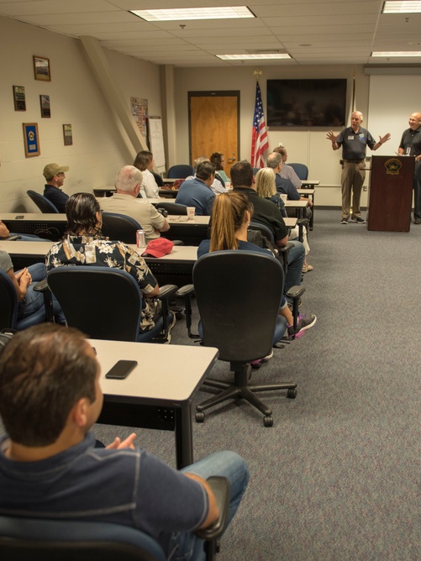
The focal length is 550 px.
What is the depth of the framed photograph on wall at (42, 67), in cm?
645.3
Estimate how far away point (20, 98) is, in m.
6.107
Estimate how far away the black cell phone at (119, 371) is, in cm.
180.6
